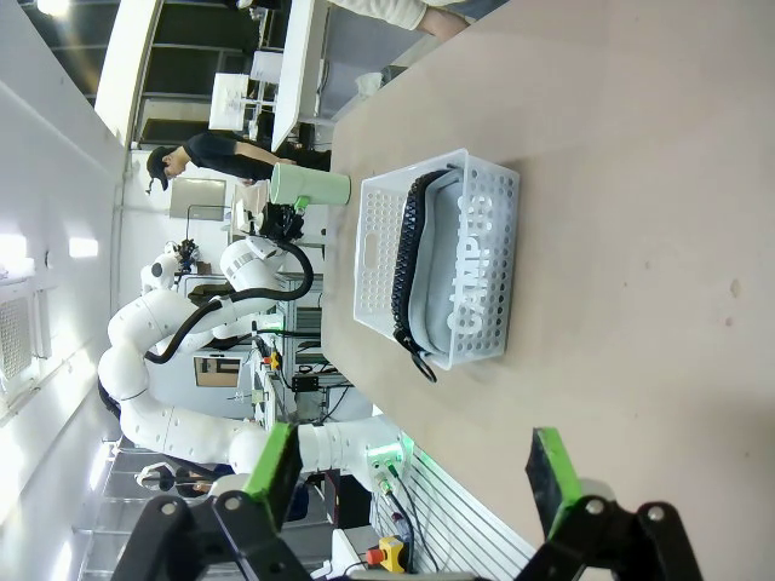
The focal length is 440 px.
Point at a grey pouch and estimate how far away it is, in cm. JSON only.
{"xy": [424, 275], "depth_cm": 44.8}
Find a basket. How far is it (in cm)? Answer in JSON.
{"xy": [480, 289], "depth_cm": 42.3}
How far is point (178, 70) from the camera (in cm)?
520.5
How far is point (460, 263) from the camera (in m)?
0.404
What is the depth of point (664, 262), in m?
0.276
